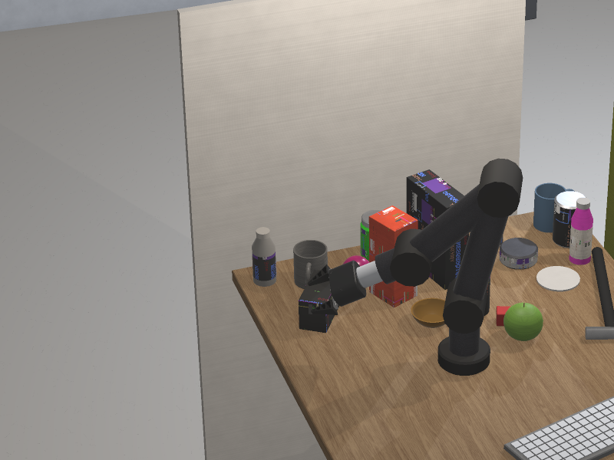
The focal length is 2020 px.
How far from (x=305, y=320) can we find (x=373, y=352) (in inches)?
6.52

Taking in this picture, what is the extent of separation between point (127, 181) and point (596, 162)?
1537mm

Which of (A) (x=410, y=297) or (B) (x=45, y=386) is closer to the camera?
(A) (x=410, y=297)

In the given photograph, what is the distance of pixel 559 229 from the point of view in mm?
4526

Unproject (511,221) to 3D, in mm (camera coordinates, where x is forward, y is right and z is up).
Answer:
(4645, 469, 20)

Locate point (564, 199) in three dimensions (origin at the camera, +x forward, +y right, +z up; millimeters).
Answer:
(4511, 574, 68)

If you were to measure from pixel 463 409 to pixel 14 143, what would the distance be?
10.281ft

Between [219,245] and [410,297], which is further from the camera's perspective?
[219,245]

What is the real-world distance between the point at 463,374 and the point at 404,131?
2.874 feet

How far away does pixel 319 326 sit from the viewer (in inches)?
168.57

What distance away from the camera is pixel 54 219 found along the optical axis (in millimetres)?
6416

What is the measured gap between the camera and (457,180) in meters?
4.958

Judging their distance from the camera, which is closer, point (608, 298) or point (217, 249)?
point (608, 298)

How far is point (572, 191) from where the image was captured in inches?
178.75

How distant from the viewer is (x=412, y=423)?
4020 millimetres

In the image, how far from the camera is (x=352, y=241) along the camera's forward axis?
16.250 ft

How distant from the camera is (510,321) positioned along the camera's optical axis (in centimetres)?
421.2

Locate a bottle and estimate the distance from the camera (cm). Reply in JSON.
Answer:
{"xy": [581, 233], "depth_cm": 444.2}
